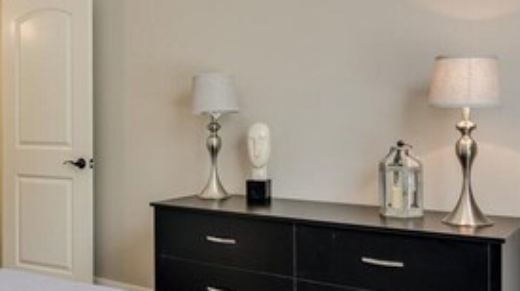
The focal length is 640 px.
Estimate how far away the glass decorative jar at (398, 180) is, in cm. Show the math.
Endpoints: (400, 140), (401, 219)
Physical size ~ 31.2 cm
Size in pixels = sqrt((401 - 400)**2 + (219 - 140)**2) = 79 px
Distance from the camera = focal length * physical size / size in pixels = 640 * 31.2 / 79 = 252.8 cm
